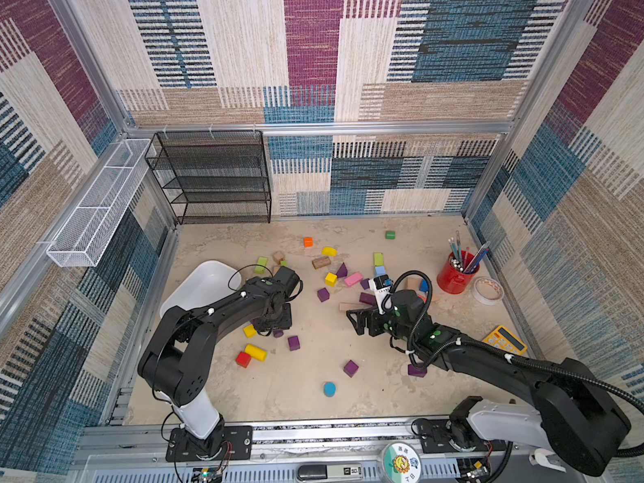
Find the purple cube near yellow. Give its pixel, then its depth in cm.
(294, 344), 89.2 cm
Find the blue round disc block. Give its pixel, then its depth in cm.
(329, 388), 82.2 cm
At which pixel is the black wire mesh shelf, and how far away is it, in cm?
(204, 174), 110.8 cm
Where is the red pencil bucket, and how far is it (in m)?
(455, 277), 0.942 m
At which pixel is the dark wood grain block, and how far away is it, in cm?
(320, 261), 108.6 cm
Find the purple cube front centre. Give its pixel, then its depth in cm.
(350, 368), 84.6 cm
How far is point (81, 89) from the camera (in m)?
0.79
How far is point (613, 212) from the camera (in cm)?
66.8
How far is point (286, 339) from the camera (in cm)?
90.2
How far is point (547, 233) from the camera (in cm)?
86.2
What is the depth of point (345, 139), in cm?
101.6
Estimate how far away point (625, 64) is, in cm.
63.7
